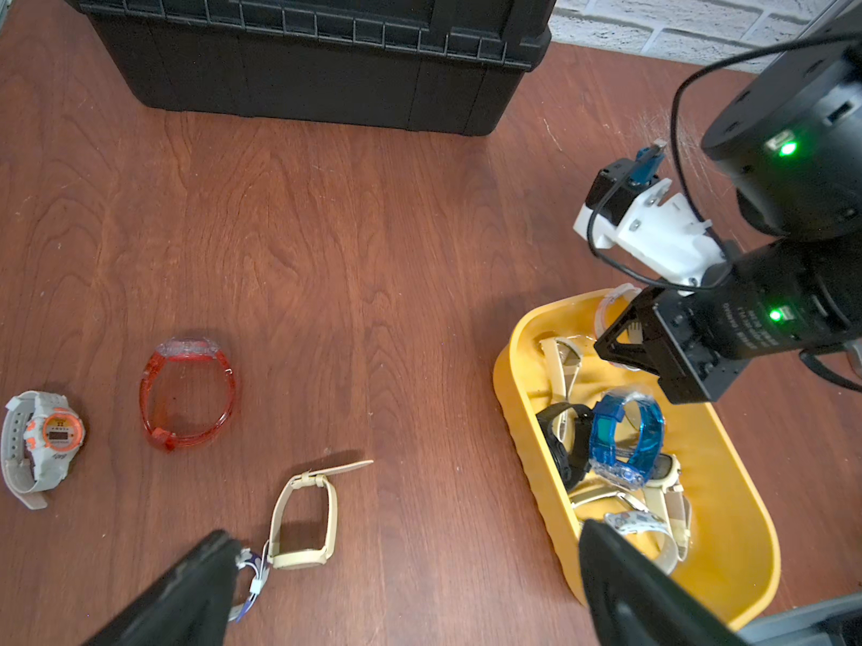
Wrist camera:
- Would the watch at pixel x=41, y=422 mostly fit inside a crop of the image's left half?
- yes
- Moving the watch away from the photo's centre by pulling: which side is the puller on, right or left?
- left
